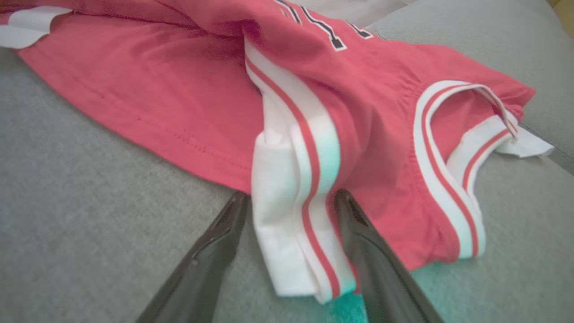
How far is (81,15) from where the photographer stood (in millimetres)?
149

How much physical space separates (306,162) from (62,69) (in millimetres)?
152

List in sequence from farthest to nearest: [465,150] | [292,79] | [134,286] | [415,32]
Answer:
1. [415,32]
2. [465,150]
3. [292,79]
4. [134,286]

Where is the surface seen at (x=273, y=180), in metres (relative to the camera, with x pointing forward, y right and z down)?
(0.087, -0.006, 0.000)

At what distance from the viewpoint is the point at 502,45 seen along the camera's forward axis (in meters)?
0.389

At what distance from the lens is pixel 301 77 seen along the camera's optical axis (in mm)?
96

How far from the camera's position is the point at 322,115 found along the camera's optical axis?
0.293 feet

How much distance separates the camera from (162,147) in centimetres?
10.5

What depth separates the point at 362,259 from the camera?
0.245 feet

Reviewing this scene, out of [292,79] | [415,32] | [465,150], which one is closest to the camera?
[292,79]

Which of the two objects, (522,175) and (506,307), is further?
(522,175)

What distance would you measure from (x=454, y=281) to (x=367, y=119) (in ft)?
0.281

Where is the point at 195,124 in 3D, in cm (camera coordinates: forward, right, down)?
(11.5, -4.8, -2.9)

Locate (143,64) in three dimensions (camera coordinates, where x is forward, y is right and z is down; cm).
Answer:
(12.7, -8.5, -6.8)

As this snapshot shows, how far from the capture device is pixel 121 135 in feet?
0.344

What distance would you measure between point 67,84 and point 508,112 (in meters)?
0.308

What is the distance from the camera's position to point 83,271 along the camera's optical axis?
0.254 ft

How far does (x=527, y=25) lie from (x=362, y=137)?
0.873 m

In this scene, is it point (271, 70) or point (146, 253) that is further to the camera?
point (271, 70)

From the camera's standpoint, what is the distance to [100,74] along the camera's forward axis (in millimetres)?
119

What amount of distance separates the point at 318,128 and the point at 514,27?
0.755 m

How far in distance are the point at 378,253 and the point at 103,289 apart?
0.096m

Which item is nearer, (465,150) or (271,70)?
(271,70)
